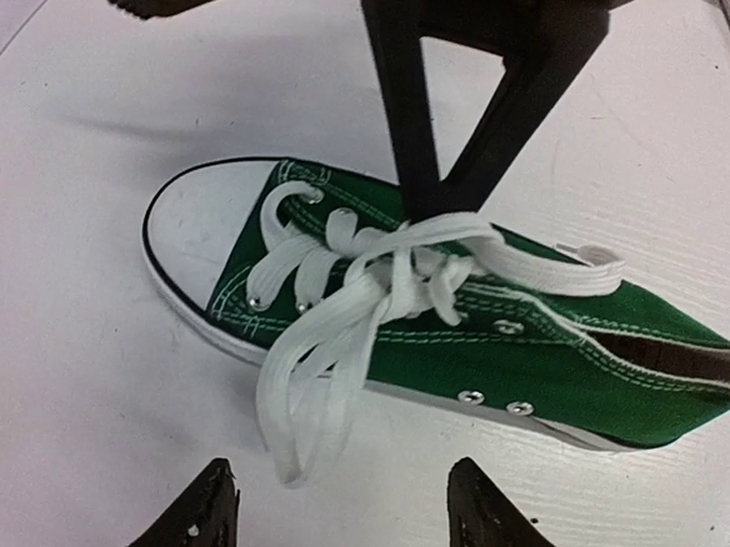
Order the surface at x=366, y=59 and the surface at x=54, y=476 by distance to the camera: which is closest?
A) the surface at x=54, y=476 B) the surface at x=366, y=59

A) the surface at x=54, y=476

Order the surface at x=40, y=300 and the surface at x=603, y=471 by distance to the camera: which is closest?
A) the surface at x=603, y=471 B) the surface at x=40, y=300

A) the surface at x=603, y=471

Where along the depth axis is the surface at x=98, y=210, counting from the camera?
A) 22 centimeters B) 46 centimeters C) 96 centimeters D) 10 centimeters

A) 22 centimeters

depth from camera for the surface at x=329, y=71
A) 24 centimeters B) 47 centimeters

A) 24 centimeters

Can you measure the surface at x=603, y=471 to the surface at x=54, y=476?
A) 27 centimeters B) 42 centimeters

A) 27 centimeters

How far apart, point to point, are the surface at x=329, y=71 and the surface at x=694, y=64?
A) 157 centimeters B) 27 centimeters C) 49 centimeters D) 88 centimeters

B) 27 centimeters

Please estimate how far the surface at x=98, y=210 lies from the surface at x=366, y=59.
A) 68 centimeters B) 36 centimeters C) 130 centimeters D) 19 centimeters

D) 19 centimeters

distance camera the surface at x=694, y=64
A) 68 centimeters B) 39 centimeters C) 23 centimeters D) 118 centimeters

C) 23 centimeters

